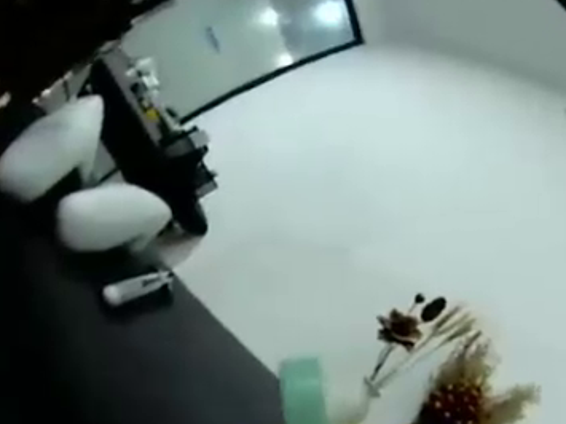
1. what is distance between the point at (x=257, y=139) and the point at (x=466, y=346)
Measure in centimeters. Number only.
129.2
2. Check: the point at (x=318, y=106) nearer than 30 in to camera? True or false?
False.
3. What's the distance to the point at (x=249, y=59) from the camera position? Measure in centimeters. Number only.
209.5
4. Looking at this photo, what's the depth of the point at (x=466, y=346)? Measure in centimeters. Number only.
50.8
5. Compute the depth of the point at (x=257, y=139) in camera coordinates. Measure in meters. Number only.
1.567
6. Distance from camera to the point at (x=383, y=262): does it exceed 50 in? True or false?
False.
